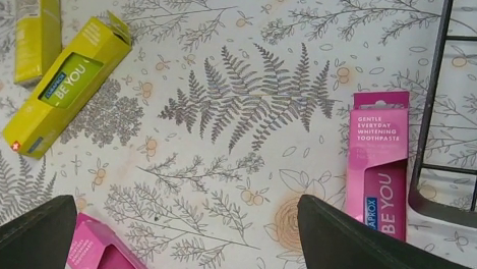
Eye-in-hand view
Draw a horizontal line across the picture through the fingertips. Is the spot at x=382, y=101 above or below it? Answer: Above
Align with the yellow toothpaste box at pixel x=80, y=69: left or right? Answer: Left
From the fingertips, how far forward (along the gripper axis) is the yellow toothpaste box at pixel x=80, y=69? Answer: 9.7 inches
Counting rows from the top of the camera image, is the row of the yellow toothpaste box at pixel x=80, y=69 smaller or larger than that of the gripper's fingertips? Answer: Smaller
